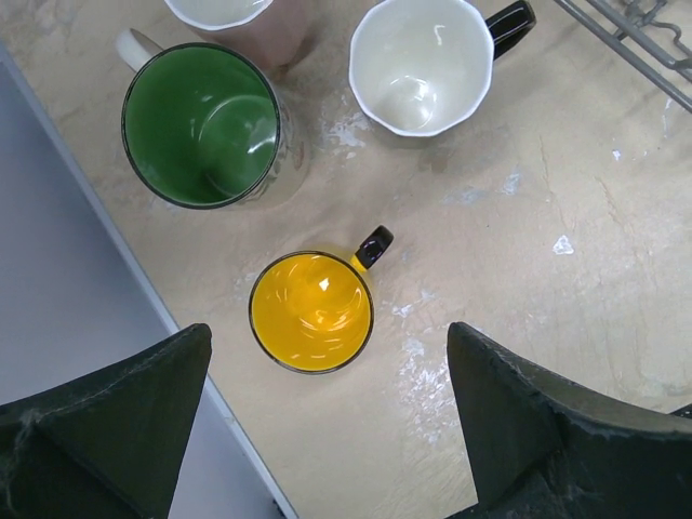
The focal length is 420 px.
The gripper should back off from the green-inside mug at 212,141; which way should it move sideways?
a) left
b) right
b
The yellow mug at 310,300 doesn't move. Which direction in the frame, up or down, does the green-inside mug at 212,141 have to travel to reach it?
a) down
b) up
a
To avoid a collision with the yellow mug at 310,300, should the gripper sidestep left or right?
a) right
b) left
a
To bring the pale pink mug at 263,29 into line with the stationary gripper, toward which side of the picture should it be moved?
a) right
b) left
a
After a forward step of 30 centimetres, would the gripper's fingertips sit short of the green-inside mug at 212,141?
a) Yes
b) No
b
